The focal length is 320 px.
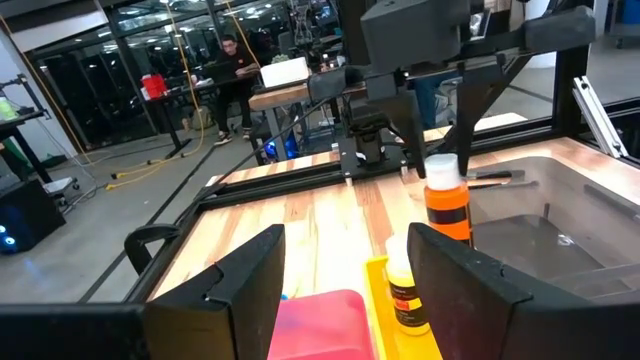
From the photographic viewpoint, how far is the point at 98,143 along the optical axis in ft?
15.919

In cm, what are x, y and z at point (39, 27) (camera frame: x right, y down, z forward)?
(-376.1, -207.2, 427.0)

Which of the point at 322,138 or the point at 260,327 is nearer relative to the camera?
the point at 260,327

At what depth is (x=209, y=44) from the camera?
430.2 centimetres

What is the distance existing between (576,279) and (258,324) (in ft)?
0.875

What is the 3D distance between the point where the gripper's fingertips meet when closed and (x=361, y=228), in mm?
391

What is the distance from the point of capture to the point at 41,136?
4341 millimetres

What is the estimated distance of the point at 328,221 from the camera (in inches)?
20.99

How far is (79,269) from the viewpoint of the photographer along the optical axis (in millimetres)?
2325

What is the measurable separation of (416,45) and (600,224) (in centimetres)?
32.6

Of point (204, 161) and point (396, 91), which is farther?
point (204, 161)

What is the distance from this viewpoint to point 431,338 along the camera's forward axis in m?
0.303

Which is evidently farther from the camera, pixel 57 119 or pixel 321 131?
pixel 57 119

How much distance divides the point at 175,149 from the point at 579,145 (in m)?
4.561

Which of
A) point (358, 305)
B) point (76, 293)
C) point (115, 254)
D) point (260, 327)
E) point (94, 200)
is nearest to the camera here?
point (260, 327)

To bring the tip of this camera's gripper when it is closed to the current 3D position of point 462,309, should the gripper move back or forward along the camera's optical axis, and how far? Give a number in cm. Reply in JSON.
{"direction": "back", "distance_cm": 3.5}

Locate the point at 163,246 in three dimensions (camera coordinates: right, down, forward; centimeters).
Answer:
(-27.0, 10.8, 54.9)

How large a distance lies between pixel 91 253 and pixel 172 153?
2027 millimetres

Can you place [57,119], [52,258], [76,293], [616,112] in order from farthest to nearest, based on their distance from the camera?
[57,119] → [52,258] → [76,293] → [616,112]

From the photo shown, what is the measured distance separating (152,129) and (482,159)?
5251 mm

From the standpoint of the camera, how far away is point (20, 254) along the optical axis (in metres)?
2.772

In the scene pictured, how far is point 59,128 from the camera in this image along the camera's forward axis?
4554 millimetres

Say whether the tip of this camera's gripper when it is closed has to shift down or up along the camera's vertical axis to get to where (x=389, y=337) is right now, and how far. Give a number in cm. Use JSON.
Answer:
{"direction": "down", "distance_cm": 13.1}

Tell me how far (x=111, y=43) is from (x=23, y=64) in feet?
3.854

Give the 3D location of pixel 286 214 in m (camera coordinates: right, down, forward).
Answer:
(-0.064, 0.057, 0.586)

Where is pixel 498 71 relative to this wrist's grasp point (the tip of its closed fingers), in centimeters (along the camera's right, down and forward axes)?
(10.4, -9.1, 9.8)

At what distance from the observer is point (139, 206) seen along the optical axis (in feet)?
10.173
